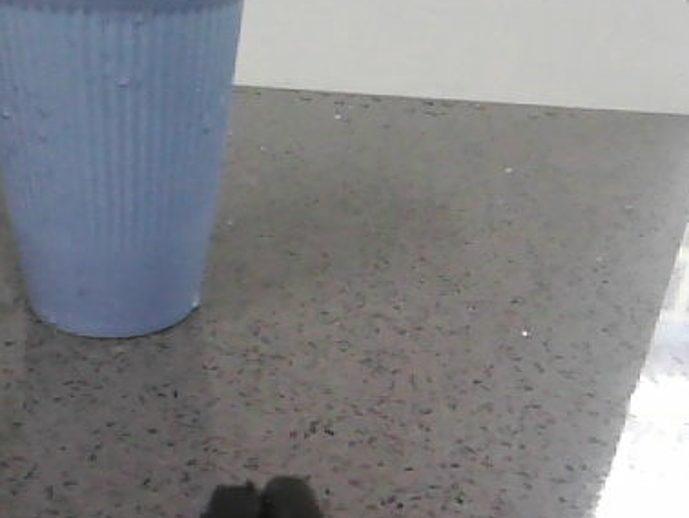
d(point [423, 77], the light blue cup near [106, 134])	34.4 cm.
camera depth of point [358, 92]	55.3 cm.
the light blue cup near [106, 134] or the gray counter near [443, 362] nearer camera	The light blue cup.
